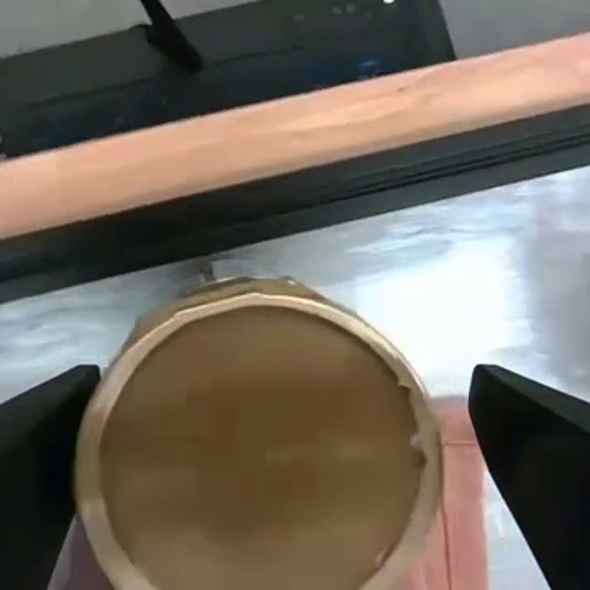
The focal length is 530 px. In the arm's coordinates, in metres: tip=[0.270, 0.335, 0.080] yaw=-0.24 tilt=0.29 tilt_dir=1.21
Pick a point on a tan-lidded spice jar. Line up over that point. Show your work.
Tan-lidded spice jar: pixel (256, 433)
Spot straight below the gripper: (292, 392)
Error right in the image ≈ -0.008 m
Error up in the image ≈ 0.000 m
Image right, in the arm's axes = (cos(yaw), sin(yaw)) = (cos(-0.24), sin(-0.24)) = (0.971, -0.238)
Image up, in the arm's axes = (-sin(yaw), cos(yaw)) = (0.238, 0.971)
Move = error right * image right + error up * image up = -0.008 * (0.971, -0.238) + 0.000 * (0.238, 0.971) = (-0.008, 0.002) m
Target = tip + move = (0.270, 0.335) + (-0.008, 0.002) = (0.262, 0.337) m
Length of the move = sqrt((-0.008)^2 + 0.002^2) = 0.008 m
Lined up to begin with (within 0.02 m)? 0.008 < 0.02, so yes
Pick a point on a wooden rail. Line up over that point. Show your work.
Wooden rail: pixel (208, 149)
Spot straight below the gripper: (292, 392)
Error right in the image ≈ -0.019 m
Error up in the image ≈ 0.064 m
Image right, in the arm's axes = (cos(yaw), sin(yaw)) = (cos(-0.24), sin(-0.24)) = (0.971, -0.238)
Image up, in the arm's axes = (-sin(yaw), cos(yaw)) = (0.238, 0.971)
Move = error right * image right + error up * image up = -0.019 * (0.971, -0.238) + 0.064 * (0.238, 0.971) = (-0.003, 0.067) m
Target = tip + move = (0.270, 0.335) + (-0.003, 0.067) = (0.267, 0.402) m
Length of the move = sqrt((-0.003)^2 + 0.067^2) = 0.067 m
Lined up to begin with (within 0.02 m)? 0.067 >= 0.02, so no
